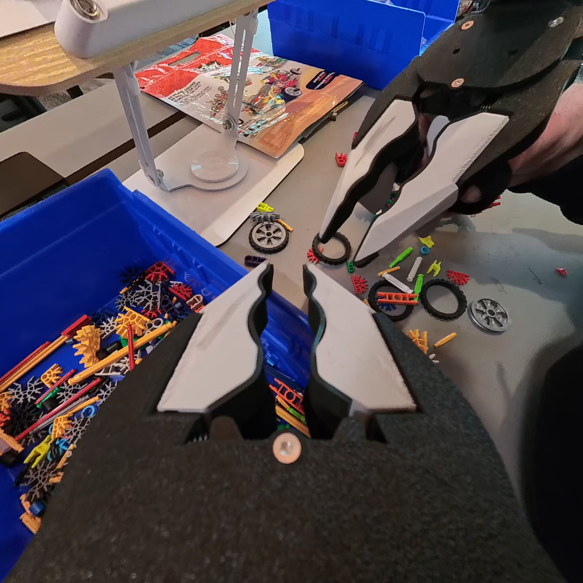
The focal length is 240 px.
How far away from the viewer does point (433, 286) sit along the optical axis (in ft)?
0.86

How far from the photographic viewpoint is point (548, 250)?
28.7 cm

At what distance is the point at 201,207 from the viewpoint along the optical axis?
299mm

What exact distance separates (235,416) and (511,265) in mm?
342

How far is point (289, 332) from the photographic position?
6.05 inches

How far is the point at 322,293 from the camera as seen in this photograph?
0.11 meters

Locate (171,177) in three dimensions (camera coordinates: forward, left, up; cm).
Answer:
(31.6, 15.5, 14.8)

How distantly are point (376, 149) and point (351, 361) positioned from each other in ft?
0.47

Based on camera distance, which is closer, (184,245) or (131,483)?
(131,483)

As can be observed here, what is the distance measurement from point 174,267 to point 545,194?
1.085ft

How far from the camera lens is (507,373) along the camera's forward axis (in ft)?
0.73

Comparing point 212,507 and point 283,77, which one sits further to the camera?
point 283,77

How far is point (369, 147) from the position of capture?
0.16 meters

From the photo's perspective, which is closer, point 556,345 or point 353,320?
point 353,320

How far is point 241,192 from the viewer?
312mm

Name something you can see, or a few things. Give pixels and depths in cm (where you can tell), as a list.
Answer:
- grey worktop (504, 363): 22.7 cm
- blue plastic bin (79, 220): 18.5 cm
- loose black rubber tyre ring (334, 262)
- purple clip (253, 260)

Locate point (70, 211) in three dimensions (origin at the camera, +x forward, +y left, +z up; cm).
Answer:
(17.8, 16.1, 5.8)

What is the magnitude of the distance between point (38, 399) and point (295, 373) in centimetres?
20.9
